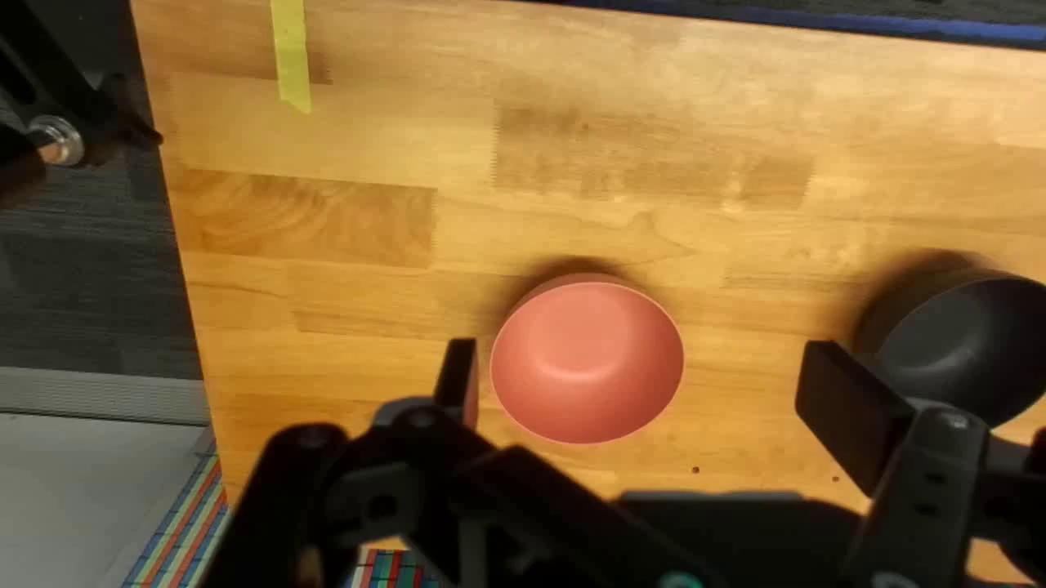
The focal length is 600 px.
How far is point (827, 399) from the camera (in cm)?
14.6
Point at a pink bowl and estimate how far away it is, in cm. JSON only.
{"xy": [586, 356], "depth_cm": 58.9}
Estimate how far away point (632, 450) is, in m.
0.643
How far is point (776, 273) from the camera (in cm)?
55.0
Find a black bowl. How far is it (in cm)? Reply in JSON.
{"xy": [949, 340], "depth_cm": 58.5}
